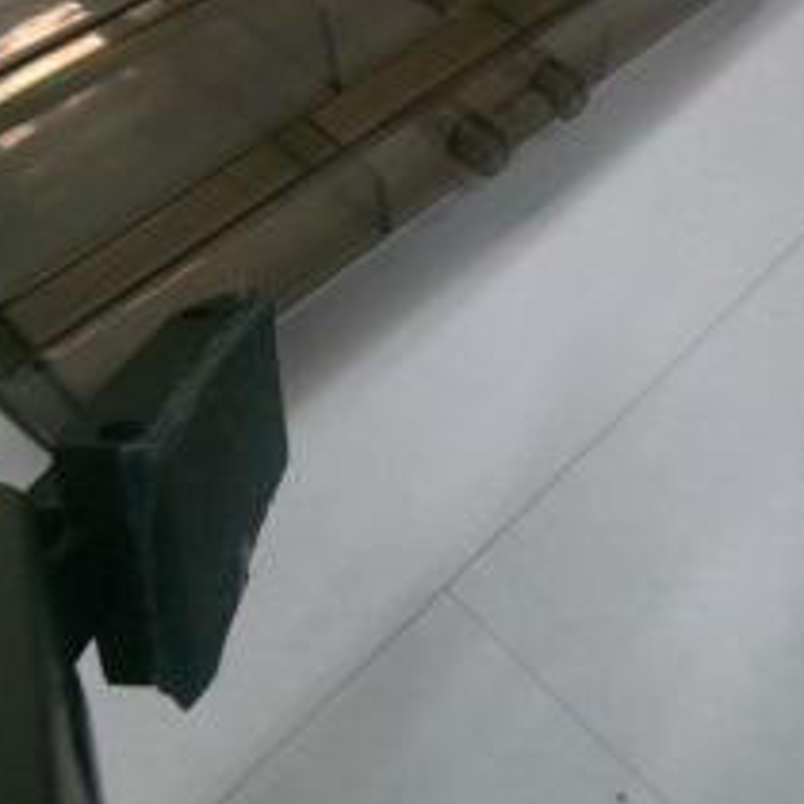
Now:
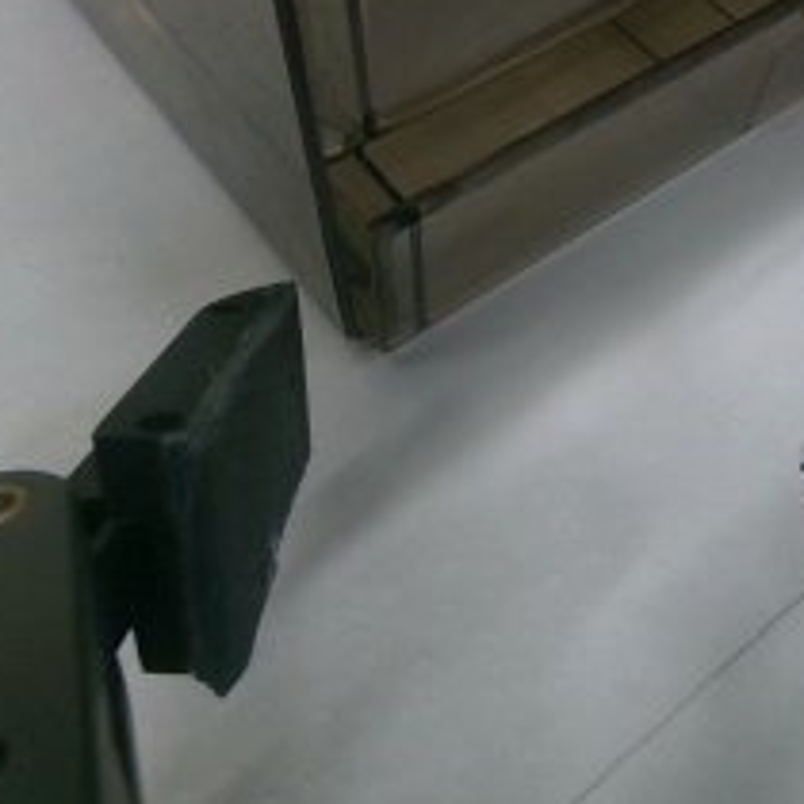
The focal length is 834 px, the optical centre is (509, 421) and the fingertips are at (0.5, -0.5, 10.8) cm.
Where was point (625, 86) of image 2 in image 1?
[259, 206]
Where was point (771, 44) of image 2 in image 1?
[377, 167]
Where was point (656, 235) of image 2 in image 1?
[316, 327]
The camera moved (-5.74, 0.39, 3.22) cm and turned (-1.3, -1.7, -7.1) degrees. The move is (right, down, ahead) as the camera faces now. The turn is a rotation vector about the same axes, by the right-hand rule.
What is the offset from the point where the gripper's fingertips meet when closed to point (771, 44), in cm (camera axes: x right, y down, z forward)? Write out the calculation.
In image 1: (377, 167)
Lens distortion: small
With the camera's turn undone = (377, 167) rotated by (1.3, 1.7, 7.1) degrees = (435, 134)
Shift in x = 435 - 771 = -336 px
Pixels from centre = 435 - 509 = -74 px
Depth = (focal length × move right - pixels from centre × move ahead) / shift = (834 × (-5.74) - (-74) × 3.22) / (-336) = (-4787.16 - (-238.28)) / (-336) = -4548.88 / (-336) = 13.5 cm
Right of the camera = (x - centre x) × depth / focal length = (771 - 509) × 13.5 / 834 = 4.2 cm
Down from the camera = (y - centre y) × depth / focal length = (44 - 421) × 13.5 / 834 = -6.1 cm
From the fingertips = (right, down, depth) - fingertips = (4.2, -6.1, 13.5) - (0.5, -0.5, 10.8) = (3.7, -5.6, 2.7) cm
If I closed now, would that point be between the fingertips? no
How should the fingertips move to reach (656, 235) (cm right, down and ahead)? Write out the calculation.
In image 1: (316, 327)
Lens distortion: small
With the camera's turn undone = (316, 327) rotated by (1.3, 1.7, 7.1) degrees = (355, 287)
Shift in x = 355 - 656 = -301 px
Pixels from centre = 355 - 509 = -154 px
Depth = (focal length × move right - pixels from centre × move ahead) / shift = (834 × (-5.74) - (-154) × 3.22) / (-301) = (-4787.16 - (-495.88)) / (-301) = -4291.28 / (-301) = 14.3 cm
Right of the camera = (x - centre x) × depth / focal length = (656 - 509) × 14.3 / 834 = 2.5 cm
Down from the camera = (y - centre y) × depth / focal length = (235 - 421) × 14.3 / 834 = -3.2 cm
From the fingertips = (right, down, depth) - fingertips = (2.5, -3.2, 14.3) - (0.5, -0.5, 10.8) = (2.0, -2.7, 3.5) cm
If I closed now, would that point be between the fingertips? no
